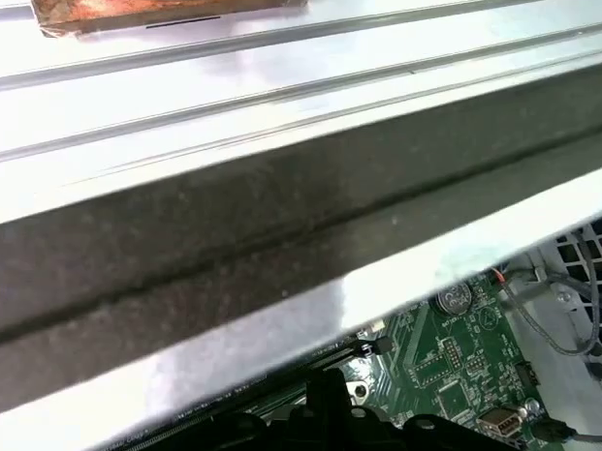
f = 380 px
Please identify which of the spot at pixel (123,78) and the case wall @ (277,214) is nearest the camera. The case wall @ (277,214)
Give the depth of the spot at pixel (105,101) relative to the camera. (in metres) 0.202 m
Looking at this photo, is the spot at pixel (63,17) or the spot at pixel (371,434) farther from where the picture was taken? The spot at pixel (63,17)
